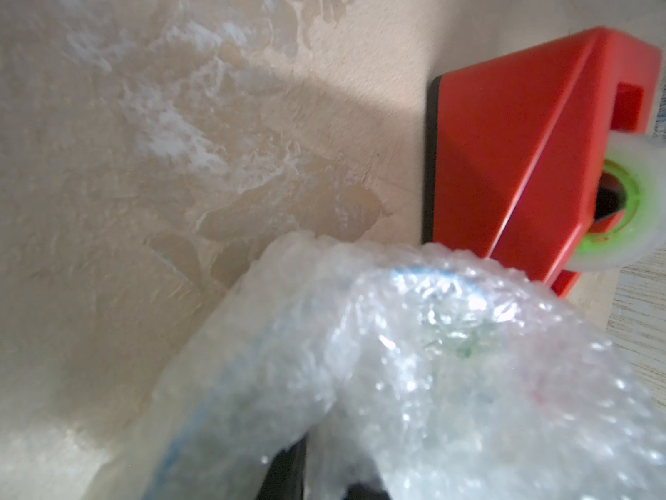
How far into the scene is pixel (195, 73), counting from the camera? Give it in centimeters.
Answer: 8.2 centimeters
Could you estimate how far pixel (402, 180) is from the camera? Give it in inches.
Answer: 5.3 inches
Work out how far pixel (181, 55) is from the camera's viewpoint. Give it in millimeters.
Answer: 79 millimeters
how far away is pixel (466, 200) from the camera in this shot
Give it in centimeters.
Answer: 13.0 centimeters
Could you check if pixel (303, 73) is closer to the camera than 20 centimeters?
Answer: yes
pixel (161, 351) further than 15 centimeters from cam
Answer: no
